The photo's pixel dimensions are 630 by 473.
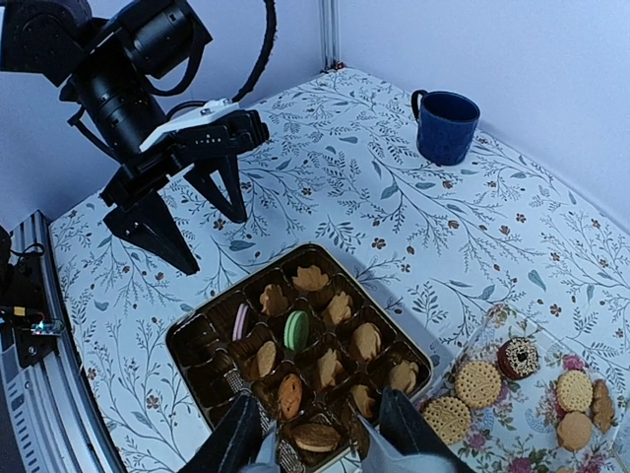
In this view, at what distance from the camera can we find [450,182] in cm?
45.6

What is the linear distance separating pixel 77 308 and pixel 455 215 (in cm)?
51.9

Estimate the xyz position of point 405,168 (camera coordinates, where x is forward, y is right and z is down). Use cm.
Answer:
(47.9, 13.2, -9.8)

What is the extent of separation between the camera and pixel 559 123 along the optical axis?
0.42 metres

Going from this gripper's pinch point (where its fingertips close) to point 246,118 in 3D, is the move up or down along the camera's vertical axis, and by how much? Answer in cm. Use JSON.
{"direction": "up", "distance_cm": 12.5}

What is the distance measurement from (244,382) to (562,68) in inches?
22.83

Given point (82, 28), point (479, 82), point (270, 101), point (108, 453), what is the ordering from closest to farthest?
point (82, 28)
point (108, 453)
point (479, 82)
point (270, 101)

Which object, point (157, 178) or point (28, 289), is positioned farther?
point (28, 289)

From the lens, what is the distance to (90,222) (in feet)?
1.50

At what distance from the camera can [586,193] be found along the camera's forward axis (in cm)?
43.7

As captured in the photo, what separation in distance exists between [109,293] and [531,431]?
19.99 inches

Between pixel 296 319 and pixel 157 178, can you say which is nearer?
pixel 157 178

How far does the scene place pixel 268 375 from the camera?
0.27 metres

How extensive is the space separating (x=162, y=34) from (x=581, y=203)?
58.7 centimetres

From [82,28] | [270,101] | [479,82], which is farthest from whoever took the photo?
[270,101]

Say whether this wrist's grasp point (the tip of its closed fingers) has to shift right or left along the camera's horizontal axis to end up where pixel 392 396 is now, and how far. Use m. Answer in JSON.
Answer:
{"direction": "right", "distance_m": 0.021}

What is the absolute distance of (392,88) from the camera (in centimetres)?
63.7

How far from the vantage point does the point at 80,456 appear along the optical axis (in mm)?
243

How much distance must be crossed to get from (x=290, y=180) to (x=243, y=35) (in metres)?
0.35

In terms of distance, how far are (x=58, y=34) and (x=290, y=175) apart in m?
0.36

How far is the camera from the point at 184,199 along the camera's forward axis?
467 mm

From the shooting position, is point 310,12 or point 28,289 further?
point 310,12

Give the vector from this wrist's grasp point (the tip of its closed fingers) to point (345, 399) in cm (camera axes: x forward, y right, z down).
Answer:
(16.1, 2.3, 8.4)

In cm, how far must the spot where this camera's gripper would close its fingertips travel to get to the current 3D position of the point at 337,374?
18.2

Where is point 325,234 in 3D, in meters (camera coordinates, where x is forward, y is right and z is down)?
(0.412, 0.011, 0.000)

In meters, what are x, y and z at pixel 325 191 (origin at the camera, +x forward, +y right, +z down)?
(0.456, 0.013, -0.058)

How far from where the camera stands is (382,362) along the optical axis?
27.4 cm
